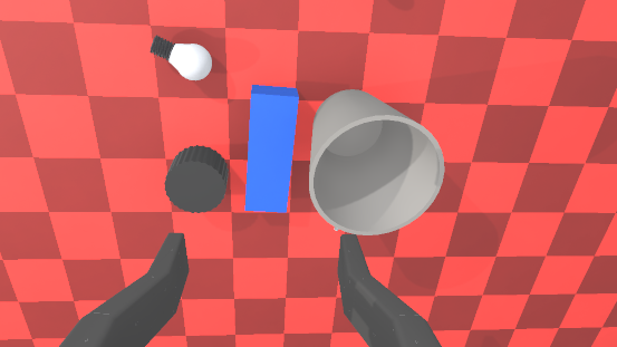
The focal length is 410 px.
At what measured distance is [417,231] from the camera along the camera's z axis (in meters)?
0.403

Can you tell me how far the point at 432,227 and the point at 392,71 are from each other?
161 mm

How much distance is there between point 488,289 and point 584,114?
0.201 m

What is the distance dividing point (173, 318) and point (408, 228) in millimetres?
261

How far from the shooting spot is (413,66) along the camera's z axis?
326mm

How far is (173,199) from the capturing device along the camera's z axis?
327 mm

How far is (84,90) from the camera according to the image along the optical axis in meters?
0.309

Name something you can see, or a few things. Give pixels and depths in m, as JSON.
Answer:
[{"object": "block", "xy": [270, 147], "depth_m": 0.321}, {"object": "cup", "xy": [370, 165], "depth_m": 0.335}, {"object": "bulb", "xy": [184, 57], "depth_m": 0.282}, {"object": "cap", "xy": [196, 180], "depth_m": 0.321}]

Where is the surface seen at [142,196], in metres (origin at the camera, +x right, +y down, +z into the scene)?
(-0.147, 0.021, 0.356)

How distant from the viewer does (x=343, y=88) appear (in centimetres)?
32.8

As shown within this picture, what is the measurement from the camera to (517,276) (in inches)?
17.47

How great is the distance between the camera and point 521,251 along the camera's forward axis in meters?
0.428

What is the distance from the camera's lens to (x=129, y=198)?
35.6 cm

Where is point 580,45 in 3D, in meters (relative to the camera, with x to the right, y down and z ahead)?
(0.213, -0.101, 0.331)

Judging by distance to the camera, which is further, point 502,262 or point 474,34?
point 502,262

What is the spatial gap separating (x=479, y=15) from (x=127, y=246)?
0.357 metres
